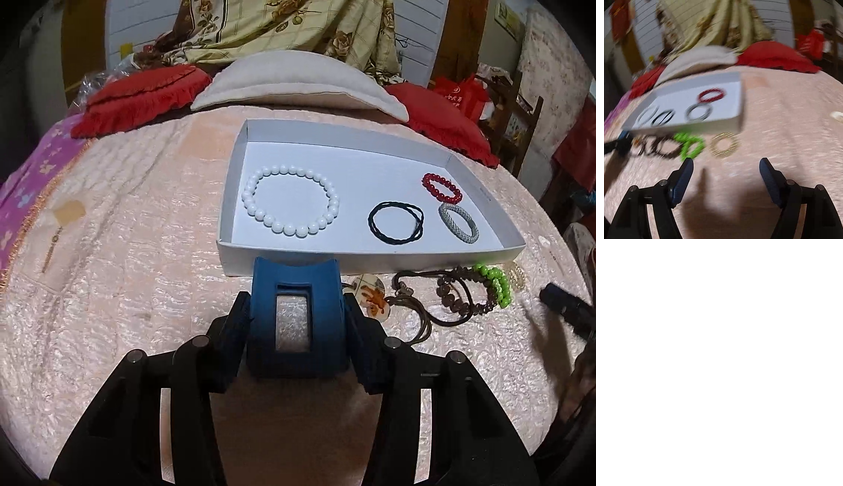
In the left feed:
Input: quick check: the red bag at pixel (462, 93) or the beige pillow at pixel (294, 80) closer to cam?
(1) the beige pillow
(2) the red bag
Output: 1
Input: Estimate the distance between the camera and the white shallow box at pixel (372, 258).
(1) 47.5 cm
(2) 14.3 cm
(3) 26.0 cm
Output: 2
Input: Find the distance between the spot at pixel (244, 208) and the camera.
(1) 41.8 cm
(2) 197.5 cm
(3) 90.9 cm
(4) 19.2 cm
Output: 4
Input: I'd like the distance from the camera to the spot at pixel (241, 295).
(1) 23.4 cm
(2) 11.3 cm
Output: 2
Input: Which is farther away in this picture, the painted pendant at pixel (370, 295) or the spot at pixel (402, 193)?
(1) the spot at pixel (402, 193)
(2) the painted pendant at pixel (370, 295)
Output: 1
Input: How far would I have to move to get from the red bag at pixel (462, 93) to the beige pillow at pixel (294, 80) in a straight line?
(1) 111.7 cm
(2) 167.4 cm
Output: 1
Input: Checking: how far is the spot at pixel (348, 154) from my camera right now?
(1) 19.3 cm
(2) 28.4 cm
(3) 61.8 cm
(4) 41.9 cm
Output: 2
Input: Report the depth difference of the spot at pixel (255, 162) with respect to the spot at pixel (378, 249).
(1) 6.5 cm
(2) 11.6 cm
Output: 1
